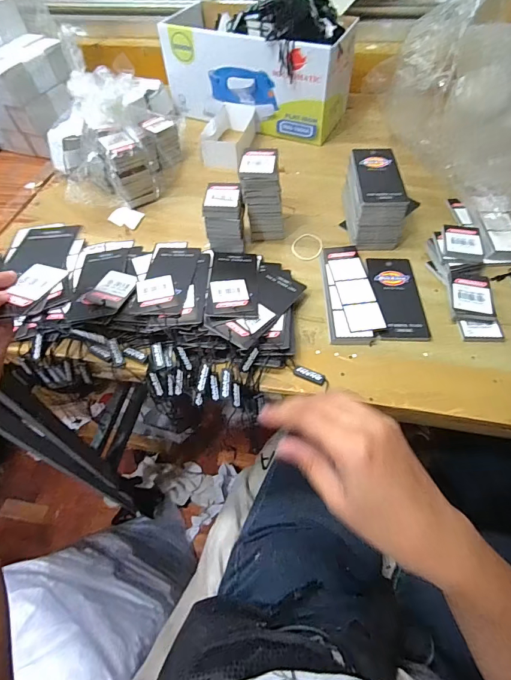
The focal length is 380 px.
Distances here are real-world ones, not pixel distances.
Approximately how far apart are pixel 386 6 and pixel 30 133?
61.7 centimetres

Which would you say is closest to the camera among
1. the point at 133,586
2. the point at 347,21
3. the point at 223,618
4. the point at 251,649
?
the point at 251,649

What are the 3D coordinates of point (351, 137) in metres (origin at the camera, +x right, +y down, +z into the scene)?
(0.153, -0.323, 0.583)

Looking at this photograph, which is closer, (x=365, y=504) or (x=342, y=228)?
(x=365, y=504)

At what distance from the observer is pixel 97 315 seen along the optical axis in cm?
37.2

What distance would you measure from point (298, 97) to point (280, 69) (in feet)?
0.142

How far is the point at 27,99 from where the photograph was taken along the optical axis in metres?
0.511

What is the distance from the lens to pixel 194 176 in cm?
53.8

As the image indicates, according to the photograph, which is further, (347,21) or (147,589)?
(147,589)

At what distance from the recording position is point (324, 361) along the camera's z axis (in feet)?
1.188

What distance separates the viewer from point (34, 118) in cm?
52.8

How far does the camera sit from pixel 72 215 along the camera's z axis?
1.618 ft

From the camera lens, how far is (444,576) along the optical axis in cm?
21.7

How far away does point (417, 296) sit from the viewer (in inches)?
15.78

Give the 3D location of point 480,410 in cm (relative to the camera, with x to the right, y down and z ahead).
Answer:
(19.1, 5.8, 33.1)

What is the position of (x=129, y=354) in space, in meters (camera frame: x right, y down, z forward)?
(-0.119, 0.012, 0.367)

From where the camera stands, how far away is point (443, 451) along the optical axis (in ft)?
1.701

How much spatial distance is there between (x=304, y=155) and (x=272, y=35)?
157 millimetres

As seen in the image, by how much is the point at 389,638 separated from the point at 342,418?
0.771 ft

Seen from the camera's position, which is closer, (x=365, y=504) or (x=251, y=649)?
(x=365, y=504)

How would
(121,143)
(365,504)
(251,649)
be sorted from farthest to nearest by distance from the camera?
(121,143) > (251,649) > (365,504)

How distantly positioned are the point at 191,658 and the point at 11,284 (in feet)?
1.067

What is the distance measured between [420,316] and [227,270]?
203 millimetres
